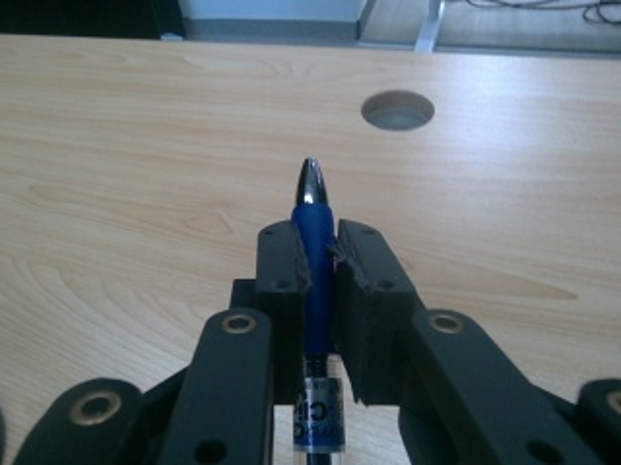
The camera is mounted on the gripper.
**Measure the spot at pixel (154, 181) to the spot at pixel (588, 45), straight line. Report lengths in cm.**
173.0

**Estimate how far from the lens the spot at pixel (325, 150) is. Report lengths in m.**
0.281

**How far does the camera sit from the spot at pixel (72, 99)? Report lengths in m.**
0.350

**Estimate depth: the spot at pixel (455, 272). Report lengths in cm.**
21.3

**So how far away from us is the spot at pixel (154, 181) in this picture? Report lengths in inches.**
10.7

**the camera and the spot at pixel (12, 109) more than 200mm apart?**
yes

